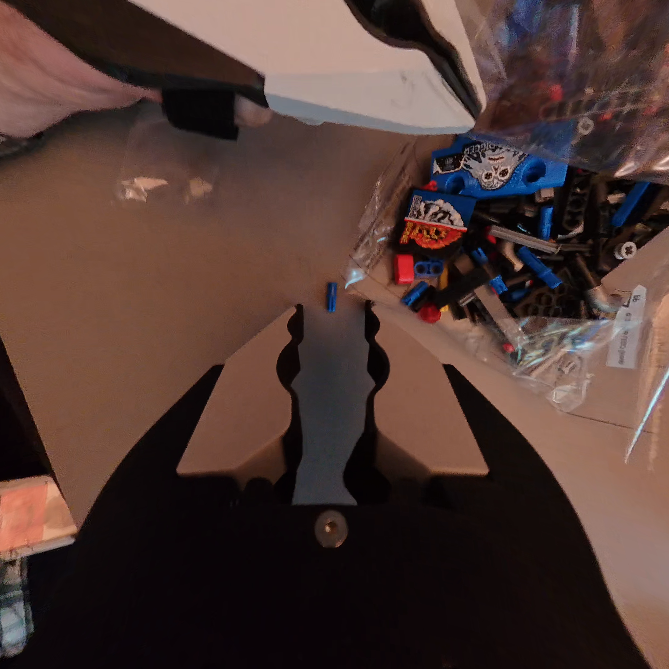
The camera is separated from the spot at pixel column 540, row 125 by 9.4 centimeters.
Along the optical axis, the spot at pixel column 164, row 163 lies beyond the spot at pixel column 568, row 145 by 7.0 centimeters.
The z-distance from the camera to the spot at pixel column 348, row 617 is 4.0 centimeters.
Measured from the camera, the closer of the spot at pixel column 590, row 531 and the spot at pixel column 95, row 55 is the spot at pixel column 95, row 55.
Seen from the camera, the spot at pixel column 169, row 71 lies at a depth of 7.0 centimeters.
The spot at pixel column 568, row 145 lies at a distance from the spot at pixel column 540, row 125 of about 1.2 centimeters.
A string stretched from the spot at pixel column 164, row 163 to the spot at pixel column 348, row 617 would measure 21.5 centimeters.
